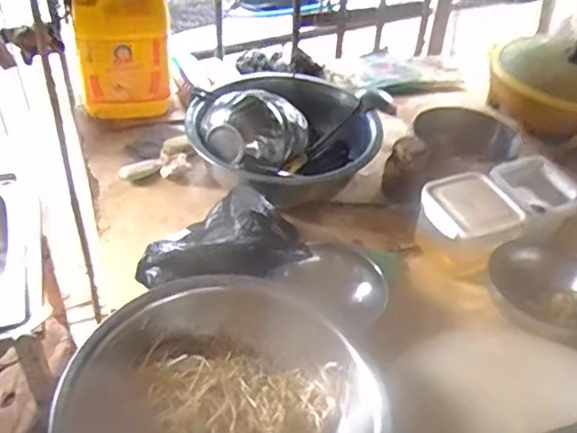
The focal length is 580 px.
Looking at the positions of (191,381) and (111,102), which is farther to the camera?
(111,102)

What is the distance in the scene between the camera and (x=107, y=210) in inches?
41.77

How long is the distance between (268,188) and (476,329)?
1.259 ft

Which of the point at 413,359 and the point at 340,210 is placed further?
the point at 340,210

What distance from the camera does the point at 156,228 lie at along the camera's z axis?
1008 millimetres

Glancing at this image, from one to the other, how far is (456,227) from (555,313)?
7.41 inches

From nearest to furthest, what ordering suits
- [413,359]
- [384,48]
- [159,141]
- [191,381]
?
[191,381]
[413,359]
[159,141]
[384,48]

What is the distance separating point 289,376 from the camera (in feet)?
2.582

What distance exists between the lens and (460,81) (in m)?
1.464

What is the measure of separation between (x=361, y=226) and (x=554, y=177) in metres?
0.339

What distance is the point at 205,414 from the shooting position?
28.40 inches

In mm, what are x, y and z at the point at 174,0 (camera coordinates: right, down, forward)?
(-296, -563, 1471)

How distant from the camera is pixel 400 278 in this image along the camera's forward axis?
1.002 metres

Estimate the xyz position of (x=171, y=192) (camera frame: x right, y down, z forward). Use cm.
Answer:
(-22.2, -4.5, 108.5)

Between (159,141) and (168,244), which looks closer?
(168,244)

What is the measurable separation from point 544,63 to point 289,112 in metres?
0.602

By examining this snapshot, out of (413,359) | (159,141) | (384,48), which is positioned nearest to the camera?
(413,359)

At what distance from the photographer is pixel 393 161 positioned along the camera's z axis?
1.088 meters

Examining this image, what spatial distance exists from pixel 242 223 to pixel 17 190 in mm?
630

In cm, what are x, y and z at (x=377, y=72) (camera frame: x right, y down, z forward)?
(22.3, -36.3, 146.9)

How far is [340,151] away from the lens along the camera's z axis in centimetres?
119.3

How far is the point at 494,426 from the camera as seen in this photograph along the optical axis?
74.7 cm

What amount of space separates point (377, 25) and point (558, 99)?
0.478 meters
